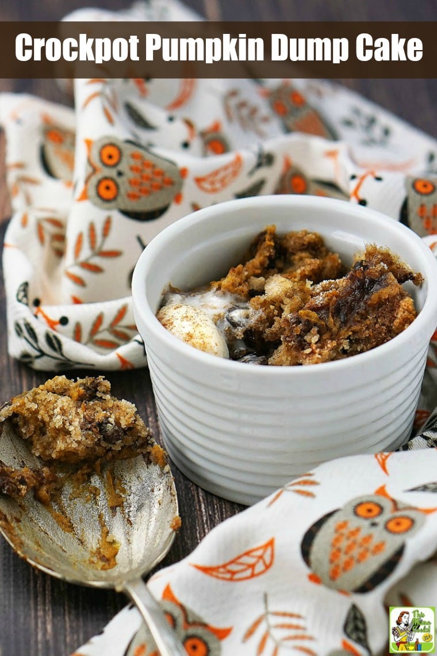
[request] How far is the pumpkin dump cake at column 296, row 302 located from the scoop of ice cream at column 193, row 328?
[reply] roughly 35mm
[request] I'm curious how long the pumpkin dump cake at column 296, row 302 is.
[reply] Somewhere around 84mm.
